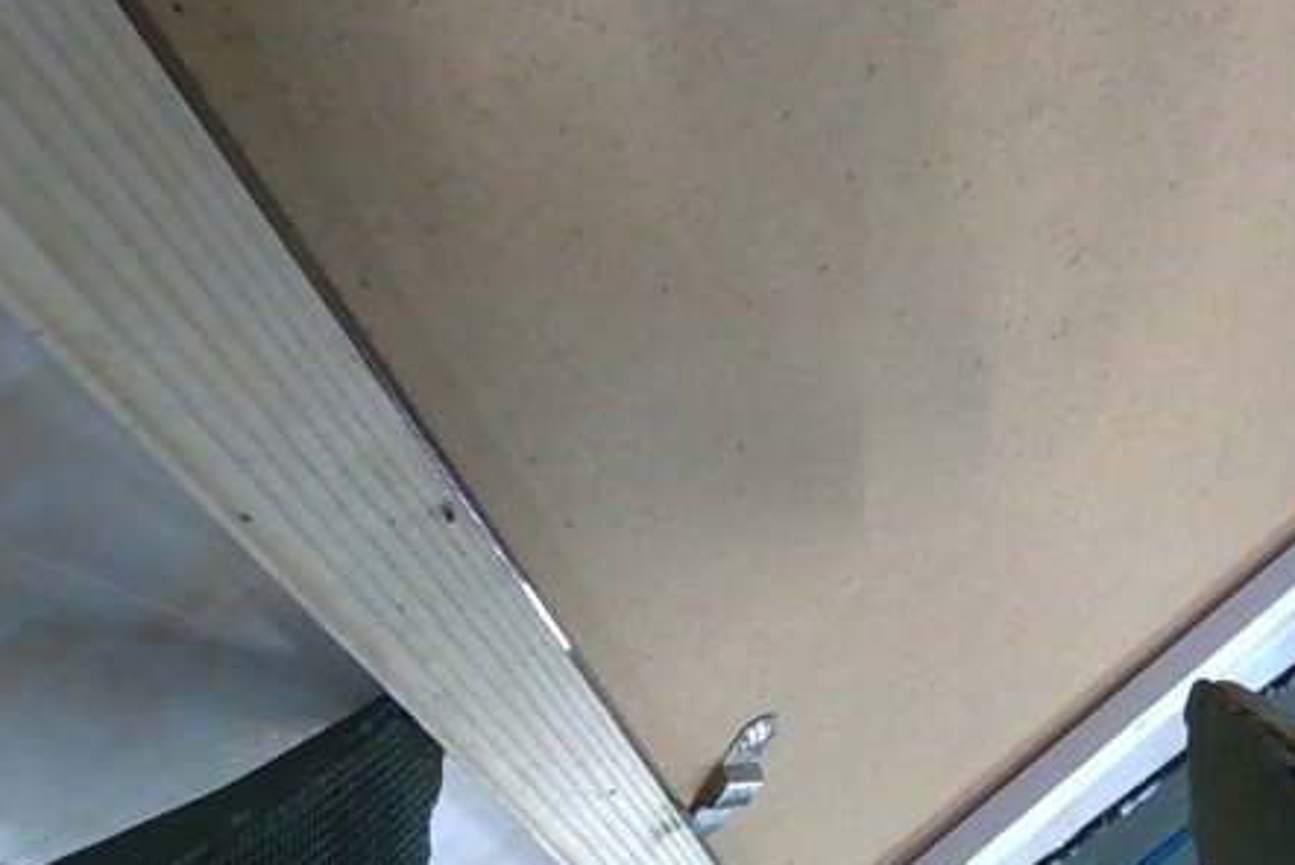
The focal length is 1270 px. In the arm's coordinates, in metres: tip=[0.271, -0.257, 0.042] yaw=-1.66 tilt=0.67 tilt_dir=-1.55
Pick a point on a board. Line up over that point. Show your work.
Board: at (962, 230)
Going straight down, the gripper lands at: (691, 588)
Gap right in the image ≈ 0.041 m
Gap up in the image ≈ 0.039 m
Image right, in the arm's axes = (cos(yaw), sin(yaw)) = (cos(-1.66), sin(-1.66)) = (-0.089, -0.996)
Image up, in the arm's axes = (-sin(yaw), cos(yaw)) = (0.996, -0.089)
Move = gap right × image right + gap up × image up = 0.041 × (-0.089, -0.996) + 0.039 × (0.996, -0.089) = (0.035, -0.044) m
New position = tip + move = (0.271, -0.257) + (0.035, -0.044) = (0.306, -0.301) m
Distance to move = √(0.035² + (-0.044)²) = 0.056 m
Already lined up (within 0.02 m)? 0.056 ≥ 0.02, so no
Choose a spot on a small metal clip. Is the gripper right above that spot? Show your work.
Small metal clip: at (733, 772)
Going straight down, the gripper lands at: (691, 588)
Gap right in the image ≈ 0.005 m
Gap up in the image ≈ -0.048 m
Image right, in the arm's axes = (cos(yaw), sin(yaw)) = (cos(-1.66), sin(-1.66)) = (-0.089, -0.996)
Image up, in the arm's axes = (-sin(yaw), cos(yaw)) = (0.996, -0.089)
Move = gap right × image right + gap up × image up = 0.005 × (-0.089, -0.996) + (-0.048) × (0.996, -0.089) = (-0.048, -0.001) m
New position = tip + move = (0.271, -0.257) + (-0.048, -0.001) = (0.223, -0.258) m
Distance to move = √((-0.048)² + (-0.001)²) = 0.048 m
Lined up (within 0.02 m)? 0.048 ≥ 0.02, so no
